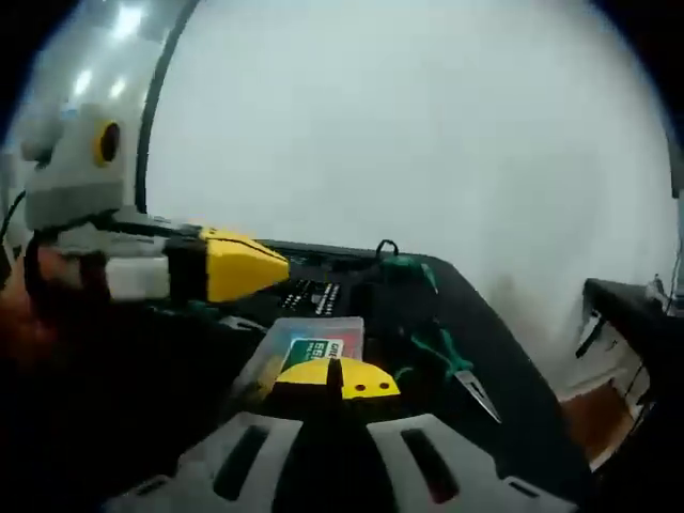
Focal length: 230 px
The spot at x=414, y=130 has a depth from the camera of 51.8 centimeters.
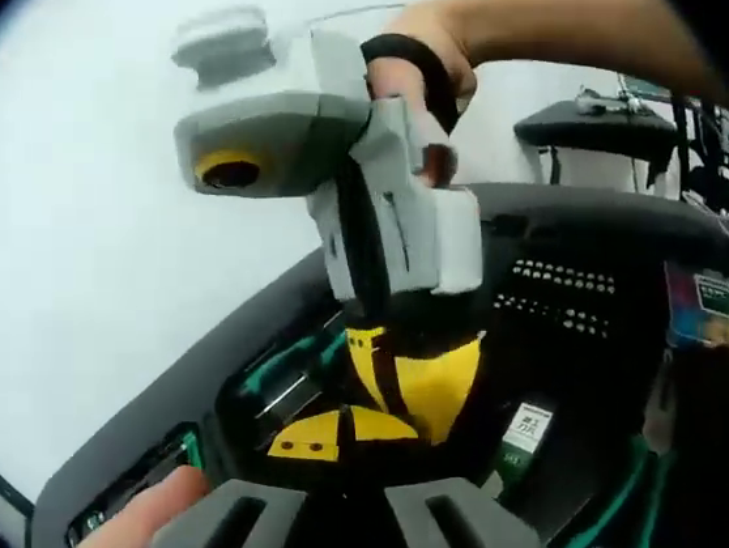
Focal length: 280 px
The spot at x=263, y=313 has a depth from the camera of 30.9 centimeters.
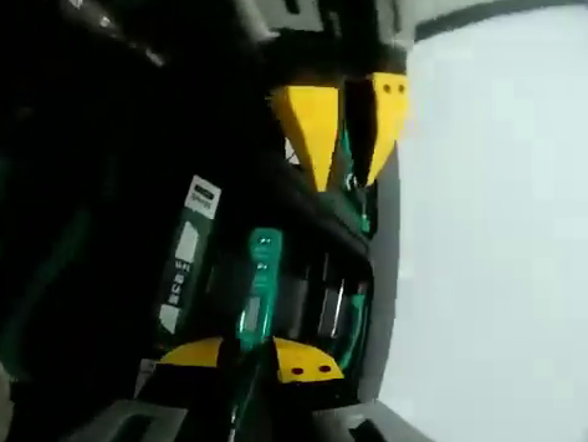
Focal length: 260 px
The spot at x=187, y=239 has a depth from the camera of 10.3 centimeters.
